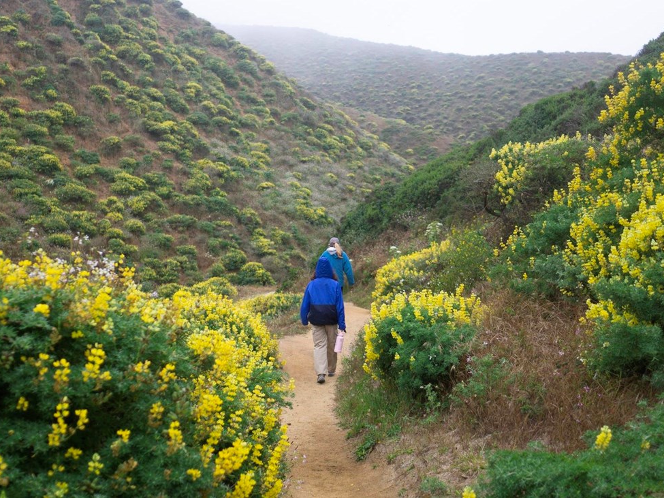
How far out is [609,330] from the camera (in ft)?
14.5

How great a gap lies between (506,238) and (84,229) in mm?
17274

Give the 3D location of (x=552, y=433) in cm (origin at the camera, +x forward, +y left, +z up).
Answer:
(415, -161, -135)

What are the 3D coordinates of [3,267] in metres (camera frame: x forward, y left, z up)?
(3.05, 1.82, -0.10)

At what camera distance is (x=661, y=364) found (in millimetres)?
4152

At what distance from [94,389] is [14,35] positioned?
32.1 metres

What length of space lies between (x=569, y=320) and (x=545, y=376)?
4.09 feet

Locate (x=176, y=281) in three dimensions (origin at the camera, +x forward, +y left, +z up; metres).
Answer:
(21.92, 6.12, -1.26)

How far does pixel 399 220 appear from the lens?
19799 mm

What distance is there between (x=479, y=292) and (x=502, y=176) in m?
2.99

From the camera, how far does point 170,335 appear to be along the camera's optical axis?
3.51 meters

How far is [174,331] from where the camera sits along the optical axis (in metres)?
3.56

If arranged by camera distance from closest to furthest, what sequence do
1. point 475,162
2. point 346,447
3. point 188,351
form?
point 188,351, point 346,447, point 475,162

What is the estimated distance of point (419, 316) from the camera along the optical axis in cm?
598

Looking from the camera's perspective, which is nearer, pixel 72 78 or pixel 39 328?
pixel 39 328

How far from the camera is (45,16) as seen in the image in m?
31.1

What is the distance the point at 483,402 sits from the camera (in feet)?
15.8

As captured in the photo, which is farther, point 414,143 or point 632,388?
point 414,143

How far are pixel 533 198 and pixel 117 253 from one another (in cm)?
1652

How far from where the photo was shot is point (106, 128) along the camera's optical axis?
28.1 meters

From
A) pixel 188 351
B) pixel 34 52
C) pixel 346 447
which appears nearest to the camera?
pixel 188 351

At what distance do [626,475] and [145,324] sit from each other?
9.27 feet

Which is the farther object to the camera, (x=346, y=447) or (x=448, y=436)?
(x=346, y=447)
